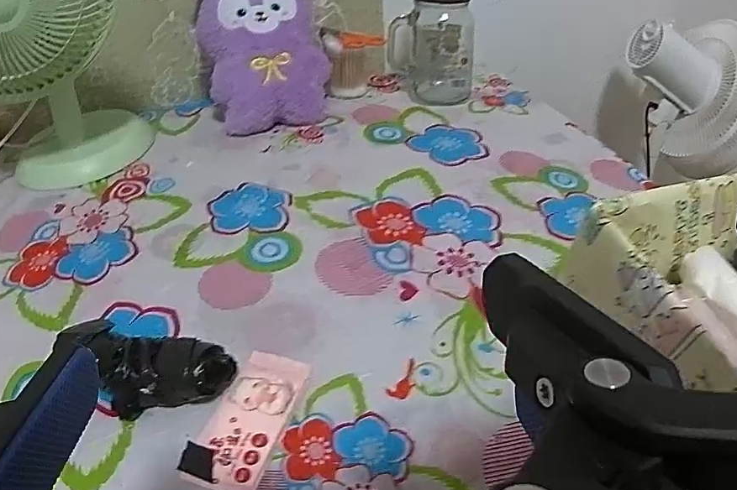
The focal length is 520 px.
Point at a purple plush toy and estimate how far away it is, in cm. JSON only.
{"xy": [267, 44], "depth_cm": 55.0}
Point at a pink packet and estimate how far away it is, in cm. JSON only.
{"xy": [253, 422], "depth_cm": 25.5}
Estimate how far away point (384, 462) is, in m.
0.24
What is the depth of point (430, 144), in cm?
52.2
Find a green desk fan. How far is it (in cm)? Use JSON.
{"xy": [13, 19], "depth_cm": 37.1}
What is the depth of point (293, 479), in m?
0.23
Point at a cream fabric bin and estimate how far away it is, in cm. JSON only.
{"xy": [719, 288], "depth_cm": 22.1}
